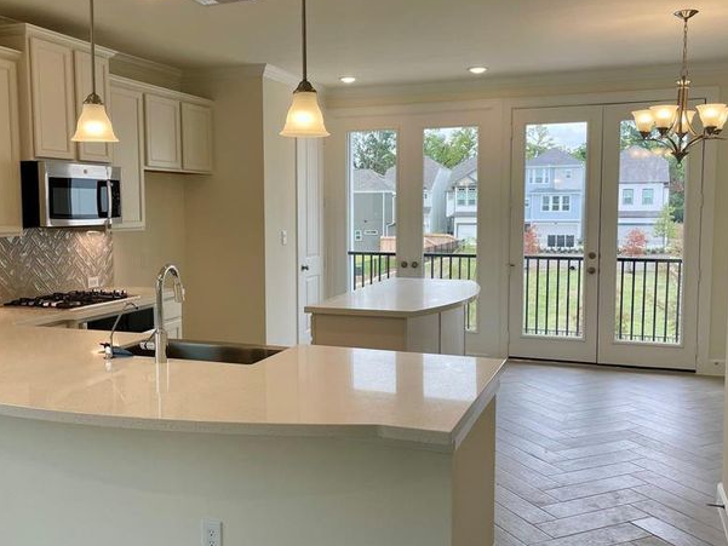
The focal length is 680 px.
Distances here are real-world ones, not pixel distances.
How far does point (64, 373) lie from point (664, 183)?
212 inches

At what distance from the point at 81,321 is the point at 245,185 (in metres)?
2.29

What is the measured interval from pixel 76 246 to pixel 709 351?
210 inches

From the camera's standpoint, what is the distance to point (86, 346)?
2.87 meters

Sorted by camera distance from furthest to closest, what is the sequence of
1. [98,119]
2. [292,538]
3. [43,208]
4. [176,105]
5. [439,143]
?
1. [439,143]
2. [176,105]
3. [43,208]
4. [98,119]
5. [292,538]

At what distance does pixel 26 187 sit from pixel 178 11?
1.39 m

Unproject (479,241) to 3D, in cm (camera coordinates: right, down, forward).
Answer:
(112, -31, 669)

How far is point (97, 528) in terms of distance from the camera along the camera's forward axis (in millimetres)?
2478

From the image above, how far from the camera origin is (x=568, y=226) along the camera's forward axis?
21.1 feet

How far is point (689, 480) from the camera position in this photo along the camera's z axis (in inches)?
149

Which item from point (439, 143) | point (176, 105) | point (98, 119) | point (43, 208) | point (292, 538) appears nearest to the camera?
point (292, 538)

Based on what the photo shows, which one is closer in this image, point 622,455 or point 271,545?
point 271,545

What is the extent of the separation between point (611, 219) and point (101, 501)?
203 inches

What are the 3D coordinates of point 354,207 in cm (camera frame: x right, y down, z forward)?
(-10, -69, 713)

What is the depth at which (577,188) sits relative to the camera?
20.9 feet

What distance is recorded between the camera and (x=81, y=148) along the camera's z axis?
4.28 m

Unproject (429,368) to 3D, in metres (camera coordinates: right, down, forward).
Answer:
(0.23, 0.34, 2.46)

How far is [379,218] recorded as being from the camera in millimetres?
7045

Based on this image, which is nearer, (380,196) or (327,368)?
(327,368)

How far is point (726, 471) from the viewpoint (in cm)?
337

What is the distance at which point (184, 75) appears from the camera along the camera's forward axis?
5926 millimetres

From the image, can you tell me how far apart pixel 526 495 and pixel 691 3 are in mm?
3028

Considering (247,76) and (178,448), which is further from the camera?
(247,76)
